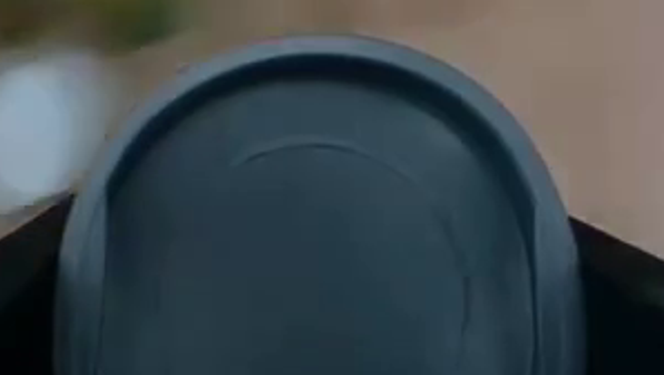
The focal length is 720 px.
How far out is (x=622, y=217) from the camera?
1.271ft

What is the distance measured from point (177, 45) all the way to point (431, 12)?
5.78 inches

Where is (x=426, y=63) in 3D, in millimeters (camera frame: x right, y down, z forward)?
(11, -15, 86)

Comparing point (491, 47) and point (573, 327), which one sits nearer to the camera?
point (573, 327)

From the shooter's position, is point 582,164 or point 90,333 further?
point 582,164

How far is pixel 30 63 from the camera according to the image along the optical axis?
0.913 ft

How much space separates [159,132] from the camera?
87 millimetres

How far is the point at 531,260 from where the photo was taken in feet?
0.291

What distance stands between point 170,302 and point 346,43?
37 millimetres

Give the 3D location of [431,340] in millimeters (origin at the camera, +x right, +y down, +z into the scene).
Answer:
(11, 18, 89)

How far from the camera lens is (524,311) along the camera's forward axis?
0.294 feet

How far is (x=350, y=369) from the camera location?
8.7cm

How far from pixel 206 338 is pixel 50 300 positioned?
1.9 centimetres

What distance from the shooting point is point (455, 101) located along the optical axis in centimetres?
8.6

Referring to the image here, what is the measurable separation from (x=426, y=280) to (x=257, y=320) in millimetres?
21

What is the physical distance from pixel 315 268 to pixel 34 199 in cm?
21.3

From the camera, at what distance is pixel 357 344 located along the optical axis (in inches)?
3.47

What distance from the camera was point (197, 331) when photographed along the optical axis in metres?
0.086

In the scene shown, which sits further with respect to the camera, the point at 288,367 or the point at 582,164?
the point at 582,164

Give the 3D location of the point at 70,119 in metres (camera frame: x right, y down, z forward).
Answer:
(-0.102, -0.026, 0.271)

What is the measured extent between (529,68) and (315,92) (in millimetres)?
338
